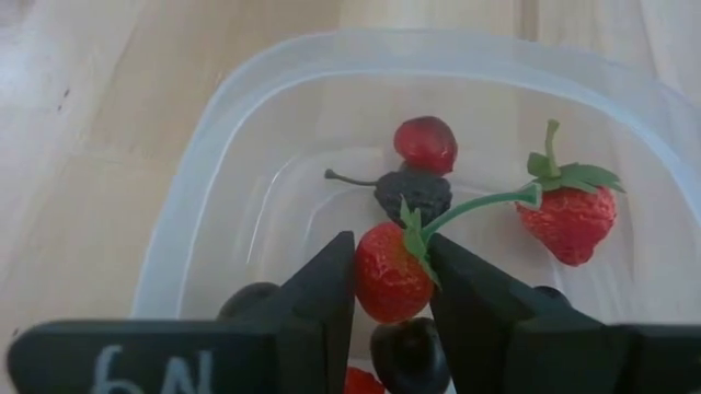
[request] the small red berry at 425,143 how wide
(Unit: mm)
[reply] 24 mm
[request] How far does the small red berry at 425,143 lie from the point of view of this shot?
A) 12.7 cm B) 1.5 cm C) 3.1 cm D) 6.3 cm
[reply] A) 12.7 cm
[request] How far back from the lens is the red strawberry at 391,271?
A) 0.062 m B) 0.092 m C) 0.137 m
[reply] B) 0.092 m
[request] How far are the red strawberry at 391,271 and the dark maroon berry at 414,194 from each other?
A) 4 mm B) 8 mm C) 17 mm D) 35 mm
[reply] D) 35 mm
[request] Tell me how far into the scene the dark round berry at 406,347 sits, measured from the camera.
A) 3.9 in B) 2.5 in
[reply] A) 3.9 in
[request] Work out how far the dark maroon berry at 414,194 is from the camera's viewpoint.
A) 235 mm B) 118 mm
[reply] B) 118 mm
